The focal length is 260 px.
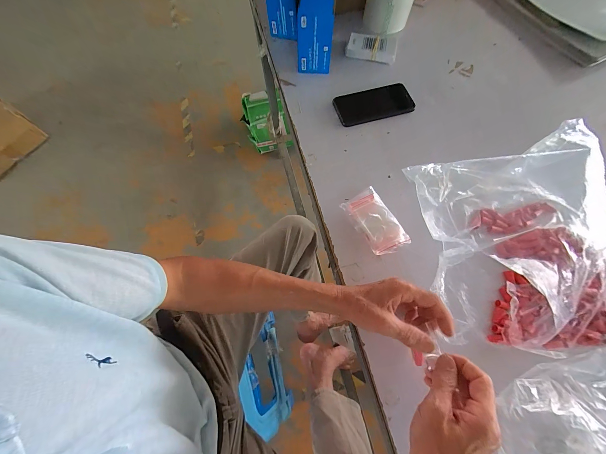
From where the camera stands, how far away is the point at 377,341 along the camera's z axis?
1.207 ft

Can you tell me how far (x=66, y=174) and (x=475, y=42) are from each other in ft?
7.438

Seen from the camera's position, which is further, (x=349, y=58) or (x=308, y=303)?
(x=349, y=58)

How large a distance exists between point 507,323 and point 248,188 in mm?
1211

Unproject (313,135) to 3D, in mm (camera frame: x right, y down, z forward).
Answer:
(22, -191, 531)

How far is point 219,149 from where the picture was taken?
1.472 m

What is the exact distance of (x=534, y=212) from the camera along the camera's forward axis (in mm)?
441

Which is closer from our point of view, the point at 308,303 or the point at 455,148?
the point at 308,303

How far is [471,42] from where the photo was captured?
62.6 cm

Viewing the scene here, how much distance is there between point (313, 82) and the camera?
578 mm

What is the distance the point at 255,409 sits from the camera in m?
0.601

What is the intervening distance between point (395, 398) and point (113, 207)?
189.4 cm

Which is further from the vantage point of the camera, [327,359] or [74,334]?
[327,359]

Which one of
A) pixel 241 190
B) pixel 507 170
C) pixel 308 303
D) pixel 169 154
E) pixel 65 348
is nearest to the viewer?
pixel 65 348

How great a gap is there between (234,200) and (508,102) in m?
1.180

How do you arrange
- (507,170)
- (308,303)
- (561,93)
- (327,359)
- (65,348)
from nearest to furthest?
(65,348)
(308,303)
(507,170)
(561,93)
(327,359)

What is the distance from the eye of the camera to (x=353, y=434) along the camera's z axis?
0.631m

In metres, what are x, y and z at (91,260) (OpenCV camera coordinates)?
(-0.219, 0.034, 0.264)

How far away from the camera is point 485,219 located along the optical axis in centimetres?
43.7

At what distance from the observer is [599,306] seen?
1.174 ft

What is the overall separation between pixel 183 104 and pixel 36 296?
1.814 meters

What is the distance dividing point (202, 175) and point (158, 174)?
13.48 inches

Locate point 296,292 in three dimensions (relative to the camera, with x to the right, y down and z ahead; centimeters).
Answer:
(-0.8, 8.9, 34.6)
